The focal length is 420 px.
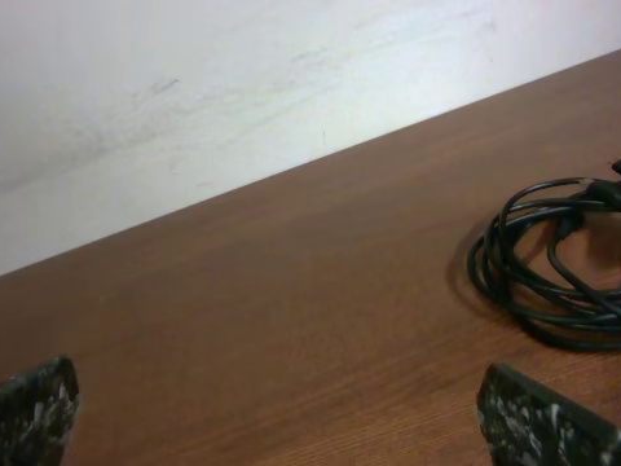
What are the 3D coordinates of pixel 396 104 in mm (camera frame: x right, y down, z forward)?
(124, -188, 620)

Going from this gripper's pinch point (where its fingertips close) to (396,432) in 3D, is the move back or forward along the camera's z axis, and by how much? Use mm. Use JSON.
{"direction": "forward", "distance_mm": 163}

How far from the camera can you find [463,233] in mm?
398

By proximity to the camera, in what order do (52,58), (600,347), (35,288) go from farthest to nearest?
(35,288) > (52,58) > (600,347)

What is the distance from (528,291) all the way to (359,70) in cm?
38.9

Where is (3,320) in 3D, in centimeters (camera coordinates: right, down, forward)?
(-39.1, 11.1, 50.9)

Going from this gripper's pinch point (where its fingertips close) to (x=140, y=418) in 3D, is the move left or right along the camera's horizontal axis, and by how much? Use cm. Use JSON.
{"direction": "left", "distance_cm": 12.7}

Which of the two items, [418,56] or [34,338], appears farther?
[418,56]

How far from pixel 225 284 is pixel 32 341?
0.233 meters

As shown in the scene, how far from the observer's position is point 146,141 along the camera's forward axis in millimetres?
571

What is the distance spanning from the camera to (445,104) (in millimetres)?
635

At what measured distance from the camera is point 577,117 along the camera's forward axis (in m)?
0.516

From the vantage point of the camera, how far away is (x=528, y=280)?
30.7 cm

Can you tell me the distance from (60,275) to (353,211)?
1.363 feet

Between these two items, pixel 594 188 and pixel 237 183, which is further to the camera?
pixel 237 183

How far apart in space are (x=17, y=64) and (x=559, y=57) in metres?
0.741

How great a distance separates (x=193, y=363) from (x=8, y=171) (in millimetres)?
417

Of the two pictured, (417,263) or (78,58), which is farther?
(78,58)

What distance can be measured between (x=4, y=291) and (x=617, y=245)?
0.721 meters

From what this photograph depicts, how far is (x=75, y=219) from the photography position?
23.77 inches

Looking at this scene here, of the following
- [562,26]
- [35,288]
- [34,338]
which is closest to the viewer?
[34,338]

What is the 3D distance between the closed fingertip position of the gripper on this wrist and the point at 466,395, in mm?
211

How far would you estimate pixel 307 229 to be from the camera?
48.3 cm

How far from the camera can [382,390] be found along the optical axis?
0.934ft

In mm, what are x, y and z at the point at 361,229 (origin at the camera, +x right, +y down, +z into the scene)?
(53, -3, 451)

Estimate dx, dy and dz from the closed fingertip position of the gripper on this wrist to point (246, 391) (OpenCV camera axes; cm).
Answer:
(-4.3, 8.6, 22.1)

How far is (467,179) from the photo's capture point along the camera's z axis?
1.549 feet
